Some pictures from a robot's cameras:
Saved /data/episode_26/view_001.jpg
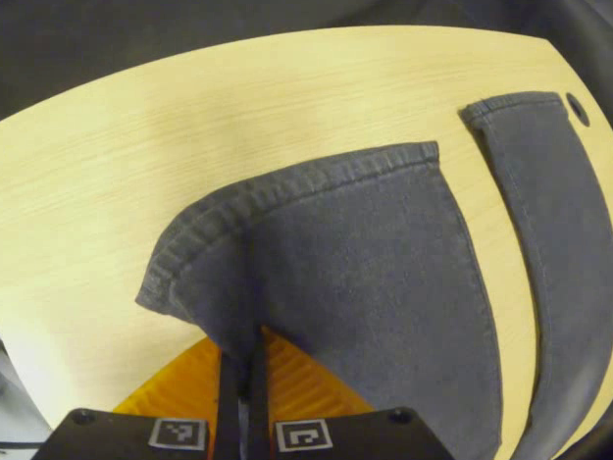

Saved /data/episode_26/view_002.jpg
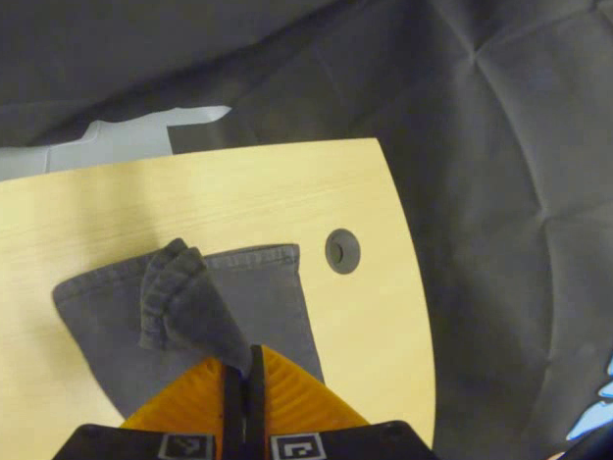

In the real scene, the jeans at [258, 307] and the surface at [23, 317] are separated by 21.7 centimetres, point to point.
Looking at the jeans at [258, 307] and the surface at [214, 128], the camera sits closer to the jeans at [258, 307].
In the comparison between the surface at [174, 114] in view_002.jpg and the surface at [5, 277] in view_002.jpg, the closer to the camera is the surface at [5, 277] in view_002.jpg.
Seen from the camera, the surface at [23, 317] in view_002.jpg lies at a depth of 16.9 centimetres.
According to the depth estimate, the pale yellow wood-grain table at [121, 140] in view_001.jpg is 16.1 centimetres from the camera.
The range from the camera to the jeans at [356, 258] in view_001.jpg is 18.9 centimetres.
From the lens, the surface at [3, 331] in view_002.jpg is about 15.5 centimetres away.
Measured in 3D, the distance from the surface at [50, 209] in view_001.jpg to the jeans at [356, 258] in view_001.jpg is 19.6 centimetres.
